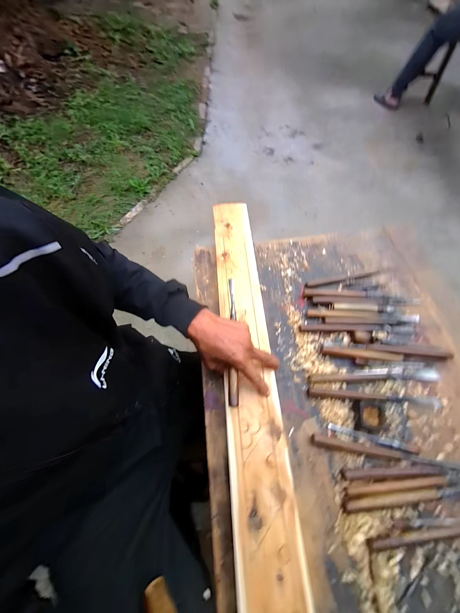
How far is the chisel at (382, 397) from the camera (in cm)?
44.3
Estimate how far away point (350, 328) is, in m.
0.504
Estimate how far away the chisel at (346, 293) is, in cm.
55.1
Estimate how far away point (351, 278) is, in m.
0.573
